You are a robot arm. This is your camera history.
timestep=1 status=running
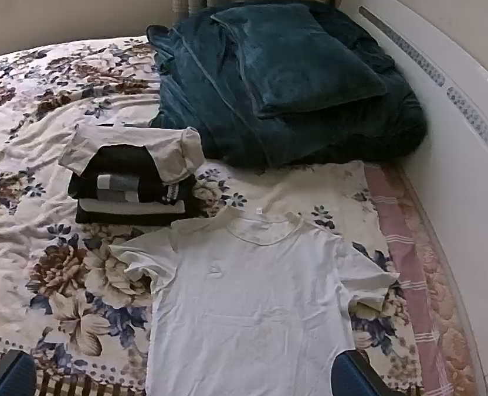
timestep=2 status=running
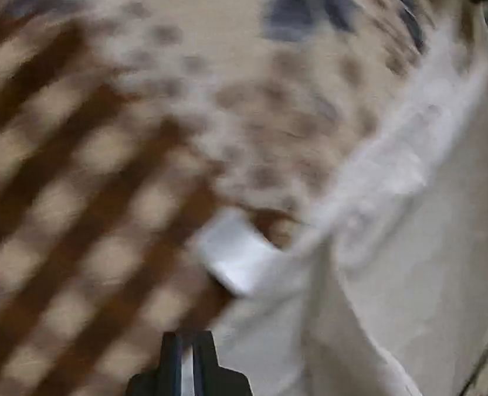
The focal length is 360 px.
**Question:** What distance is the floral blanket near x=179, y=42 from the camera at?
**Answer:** 5.9 in

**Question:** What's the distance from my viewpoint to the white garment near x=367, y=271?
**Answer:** 7.5 in

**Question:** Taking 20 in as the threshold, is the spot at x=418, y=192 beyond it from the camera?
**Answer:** no

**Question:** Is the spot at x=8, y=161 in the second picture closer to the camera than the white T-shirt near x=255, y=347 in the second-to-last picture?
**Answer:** yes

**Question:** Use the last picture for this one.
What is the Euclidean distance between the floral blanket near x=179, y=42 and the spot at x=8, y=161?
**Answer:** 3.6 in

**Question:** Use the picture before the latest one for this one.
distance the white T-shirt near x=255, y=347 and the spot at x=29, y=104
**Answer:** 47.4 in

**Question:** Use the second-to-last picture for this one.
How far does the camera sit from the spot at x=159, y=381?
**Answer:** 24.0 in

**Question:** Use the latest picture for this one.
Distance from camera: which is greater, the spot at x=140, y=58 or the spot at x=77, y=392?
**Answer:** the spot at x=140, y=58

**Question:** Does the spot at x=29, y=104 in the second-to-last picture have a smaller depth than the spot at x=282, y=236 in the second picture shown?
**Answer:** no

